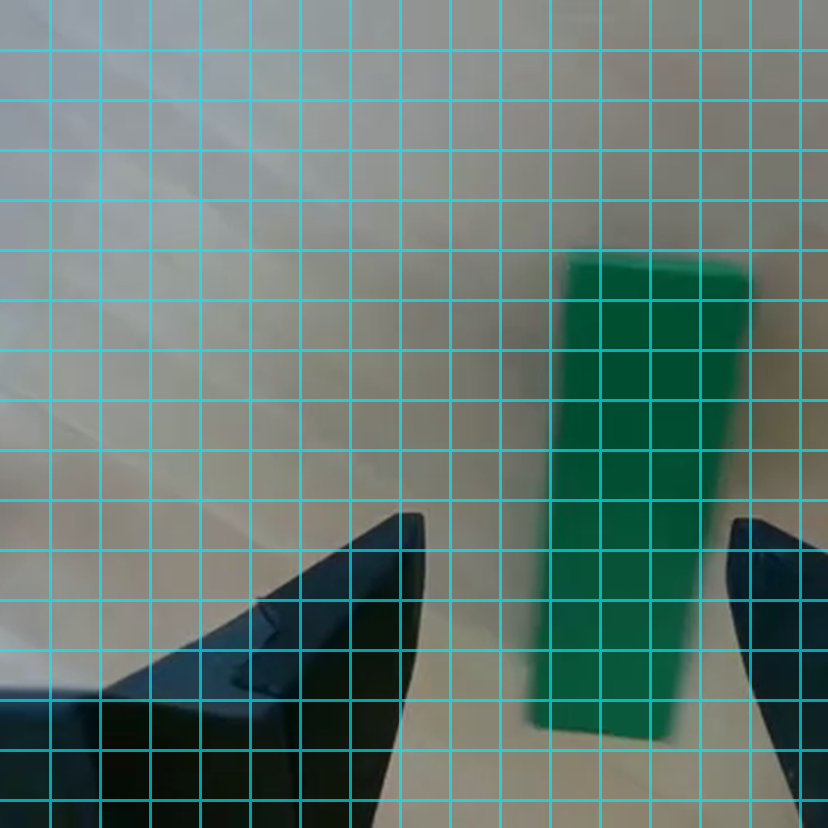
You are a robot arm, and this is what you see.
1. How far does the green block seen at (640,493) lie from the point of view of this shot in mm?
roughly 127 mm
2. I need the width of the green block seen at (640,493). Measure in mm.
roughly 29 mm
